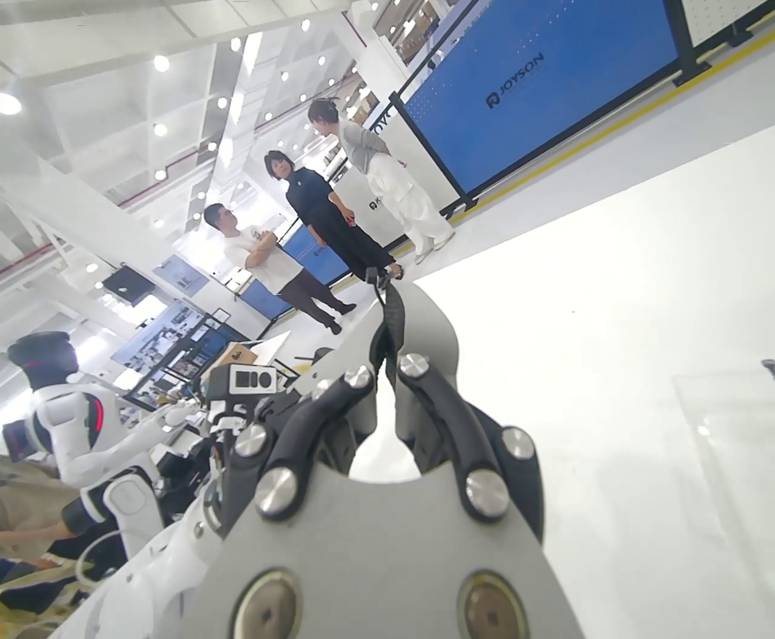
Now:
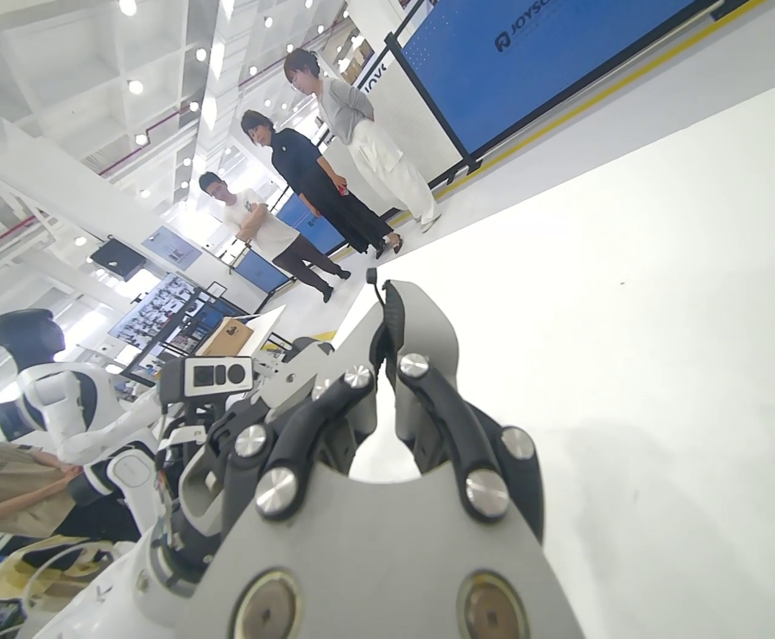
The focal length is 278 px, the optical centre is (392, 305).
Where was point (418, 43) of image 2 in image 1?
[419, 100]
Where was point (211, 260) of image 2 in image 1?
[217, 287]
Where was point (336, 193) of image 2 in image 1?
[344, 224]
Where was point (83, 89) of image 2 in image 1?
[112, 131]
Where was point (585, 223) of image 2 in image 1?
[552, 265]
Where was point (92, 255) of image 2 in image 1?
[103, 281]
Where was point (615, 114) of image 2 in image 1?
[596, 161]
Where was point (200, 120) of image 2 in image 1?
[217, 159]
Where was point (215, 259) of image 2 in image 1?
[221, 286]
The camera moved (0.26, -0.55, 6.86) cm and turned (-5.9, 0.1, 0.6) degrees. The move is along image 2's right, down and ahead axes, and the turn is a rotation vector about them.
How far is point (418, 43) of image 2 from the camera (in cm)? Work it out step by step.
Match in image 1: (419, 100)
Lens distortion: small
Corrected for the turn = (419, 100) rotated by (5.9, -0.1, -0.6) degrees = (418, 52)
Shift in y = 52 - 43 = 9 px, too small to triangulate
Depth ~ 186.5 cm
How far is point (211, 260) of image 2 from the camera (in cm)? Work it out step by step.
Match in image 1: (217, 287)
Lens distortion: small
Corrected for the turn = (217, 287) rotated by (5.9, -0.1, -0.6) degrees = (214, 260)
Shift in x = 214 - 211 = 3 px, too small to triangulate
Depth ~ 429.8 cm
